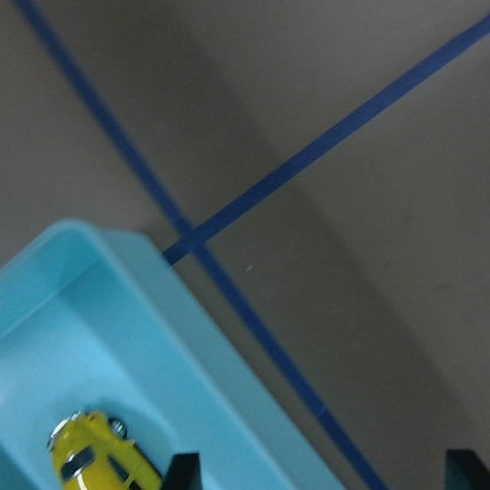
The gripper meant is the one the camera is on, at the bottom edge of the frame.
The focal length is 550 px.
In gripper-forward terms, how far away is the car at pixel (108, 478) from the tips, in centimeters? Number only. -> 15.3
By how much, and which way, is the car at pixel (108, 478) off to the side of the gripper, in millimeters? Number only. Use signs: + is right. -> -113
